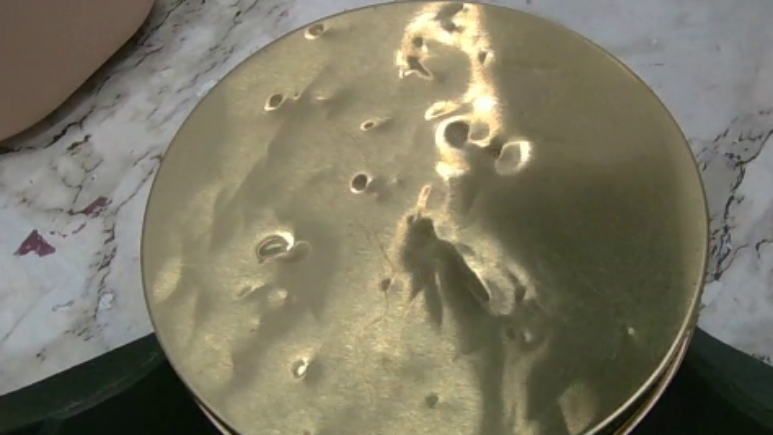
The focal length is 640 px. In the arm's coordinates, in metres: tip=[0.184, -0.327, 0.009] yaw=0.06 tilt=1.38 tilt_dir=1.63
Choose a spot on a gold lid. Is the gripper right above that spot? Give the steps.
Gold lid: pixel (428, 228)
Where the gripper would land: (439, 302)
Offset right in the image ~ 0.000 m
Offset up in the image ~ -0.013 m (measured parallel to the ground, though from here the point appears above the landing spot)
Image right, in the arm's axes = (cos(yaw), sin(yaw)) = (cos(0.06), sin(0.06)) = (0.998, 0.060)
Image up, in the arm's axes = (-sin(yaw), cos(yaw)) = (-0.060, 0.998)
Move = offset right * image right + offset up * image up = 0.000 * (0.998, 0.060) + (-0.013) * (-0.060, 0.998) = (0.001, -0.013) m
Goal = tip + move = (0.184, -0.327) + (0.001, -0.013) = (0.185, -0.340) m
Length of the move = sqrt(0.001**2 + (-0.013)**2) = 0.013 m
Lined up (within 0.02 m)? 0.013 < 0.02, so yes
